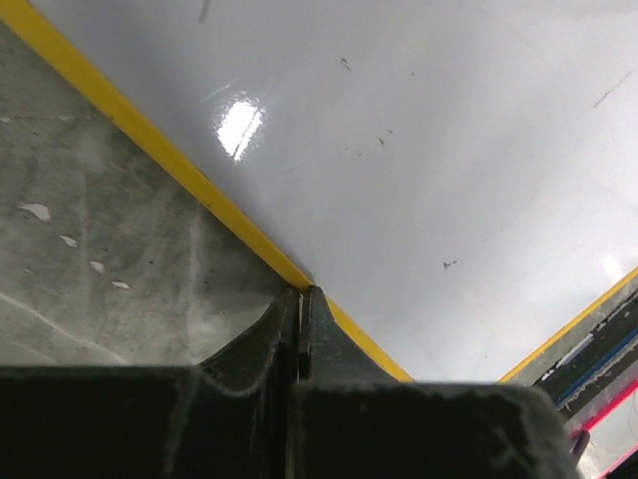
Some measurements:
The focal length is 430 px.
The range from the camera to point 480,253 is 18.3 centimetres.
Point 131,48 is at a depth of 9.2 centimetres.
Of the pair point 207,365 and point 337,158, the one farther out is point 337,158.
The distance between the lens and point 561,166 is 17.3 centimetres.
